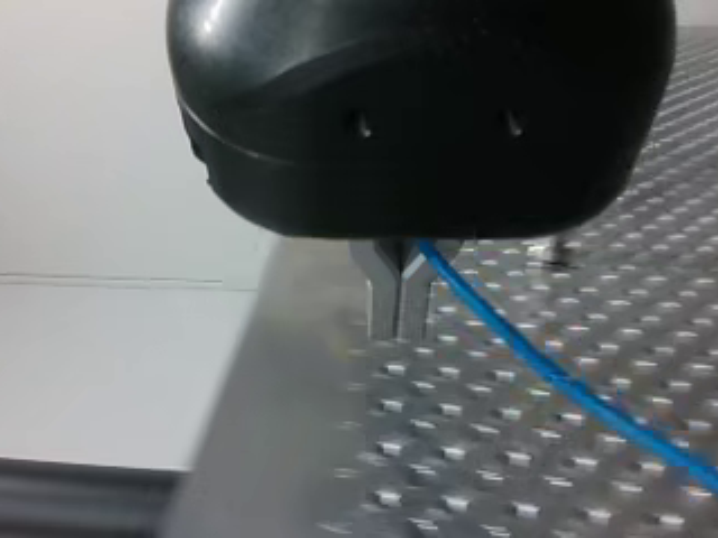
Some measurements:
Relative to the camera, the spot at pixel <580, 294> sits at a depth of 0.296 m.
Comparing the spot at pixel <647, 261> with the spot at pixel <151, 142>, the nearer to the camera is the spot at pixel <647, 261>.
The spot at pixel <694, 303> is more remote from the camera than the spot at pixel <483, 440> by 0.065 m.
